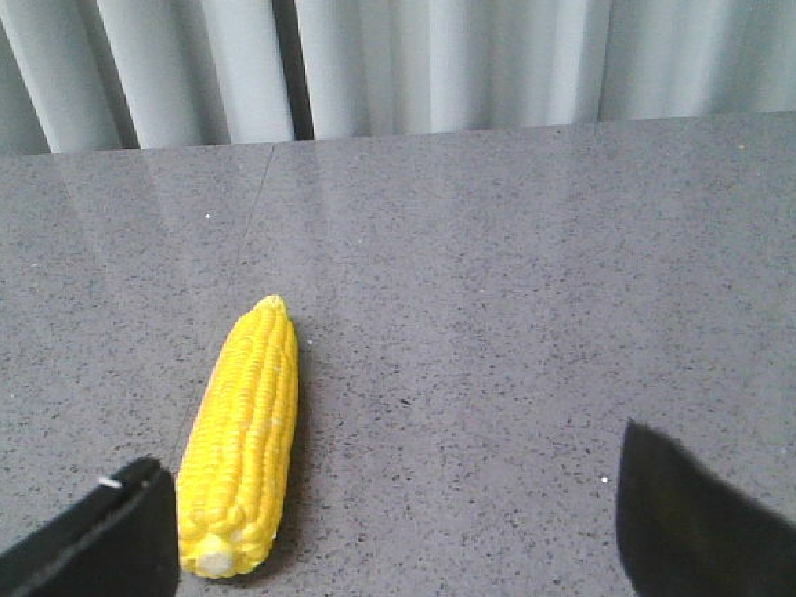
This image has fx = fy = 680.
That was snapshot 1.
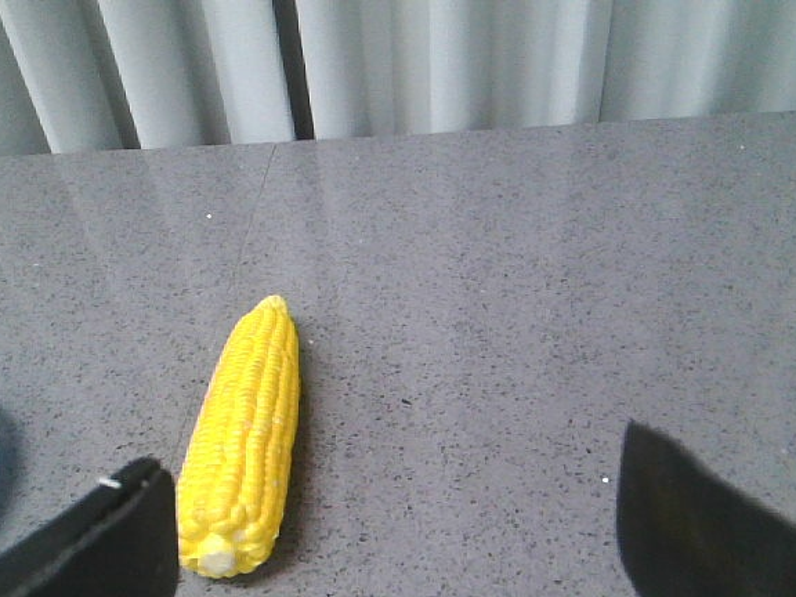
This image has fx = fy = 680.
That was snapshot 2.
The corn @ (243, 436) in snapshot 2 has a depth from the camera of 30 centimeters.
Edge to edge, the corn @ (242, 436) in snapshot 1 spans 5 centimeters.
